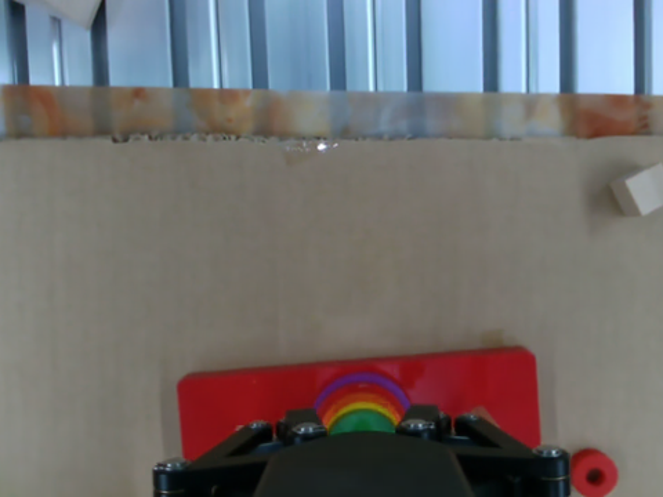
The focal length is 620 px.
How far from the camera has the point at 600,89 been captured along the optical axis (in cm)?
32.2

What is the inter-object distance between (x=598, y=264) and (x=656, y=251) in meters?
0.031

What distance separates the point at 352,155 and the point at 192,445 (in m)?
0.166

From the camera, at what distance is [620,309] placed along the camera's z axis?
0.320m

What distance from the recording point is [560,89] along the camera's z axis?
0.322 metres

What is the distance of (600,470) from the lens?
1.040ft

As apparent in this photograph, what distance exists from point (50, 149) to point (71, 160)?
1.1cm

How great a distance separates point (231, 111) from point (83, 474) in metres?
0.202

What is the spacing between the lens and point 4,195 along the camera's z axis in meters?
0.323

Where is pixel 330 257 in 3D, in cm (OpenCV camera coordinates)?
(0.0, 0.5, 32.2)

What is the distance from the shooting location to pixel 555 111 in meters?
0.322

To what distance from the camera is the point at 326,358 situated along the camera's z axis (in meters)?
0.324

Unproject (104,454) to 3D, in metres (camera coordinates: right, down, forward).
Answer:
(-0.117, 0.106, 0.328)

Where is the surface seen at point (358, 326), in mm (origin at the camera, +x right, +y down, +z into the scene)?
(14, 41, 323)

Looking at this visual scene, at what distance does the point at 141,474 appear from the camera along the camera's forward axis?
0.328 metres

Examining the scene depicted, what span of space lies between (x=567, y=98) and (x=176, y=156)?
0.669 feet

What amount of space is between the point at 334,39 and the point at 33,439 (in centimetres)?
25.7

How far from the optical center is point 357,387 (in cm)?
29.9
